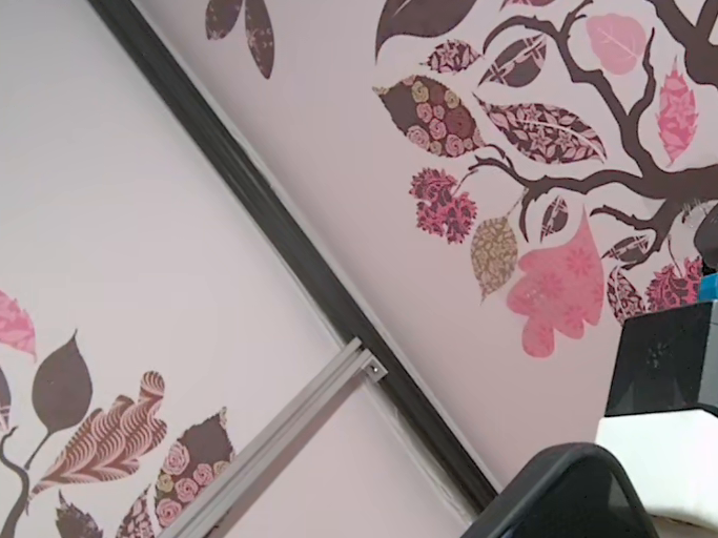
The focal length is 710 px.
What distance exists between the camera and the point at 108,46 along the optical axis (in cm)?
93.5

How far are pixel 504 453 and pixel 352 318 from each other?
0.865ft

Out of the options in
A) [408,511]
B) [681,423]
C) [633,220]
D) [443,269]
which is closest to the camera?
[681,423]

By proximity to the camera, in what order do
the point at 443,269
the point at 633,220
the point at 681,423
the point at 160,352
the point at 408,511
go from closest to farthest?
the point at 681,423
the point at 633,220
the point at 160,352
the point at 443,269
the point at 408,511

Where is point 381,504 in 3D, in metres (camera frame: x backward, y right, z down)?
(-0.887, 0.032, 0.285)

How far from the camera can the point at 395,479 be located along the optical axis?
36.21 inches

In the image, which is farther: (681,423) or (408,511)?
(408,511)

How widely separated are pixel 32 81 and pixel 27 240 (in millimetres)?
177

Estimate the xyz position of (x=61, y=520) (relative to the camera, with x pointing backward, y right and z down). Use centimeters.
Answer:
(-66.4, -26.0, 21.4)

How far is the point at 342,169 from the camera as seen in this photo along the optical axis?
880mm

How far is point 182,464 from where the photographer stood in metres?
0.753

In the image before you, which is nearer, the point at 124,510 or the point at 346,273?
the point at 124,510

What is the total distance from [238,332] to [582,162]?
1.426 feet

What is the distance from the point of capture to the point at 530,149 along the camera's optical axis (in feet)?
2.392

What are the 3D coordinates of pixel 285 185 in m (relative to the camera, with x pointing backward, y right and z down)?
(-0.943, -0.083, -0.093)

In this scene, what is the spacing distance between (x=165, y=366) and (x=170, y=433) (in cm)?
6.9

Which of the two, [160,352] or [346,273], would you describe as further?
[346,273]

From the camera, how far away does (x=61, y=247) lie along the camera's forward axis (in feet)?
2.566

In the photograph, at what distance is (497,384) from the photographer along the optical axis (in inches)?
34.36

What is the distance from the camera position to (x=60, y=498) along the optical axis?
673 mm

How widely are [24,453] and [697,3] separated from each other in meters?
0.693

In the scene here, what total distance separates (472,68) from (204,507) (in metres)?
0.487

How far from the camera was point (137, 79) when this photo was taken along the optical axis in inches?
36.96
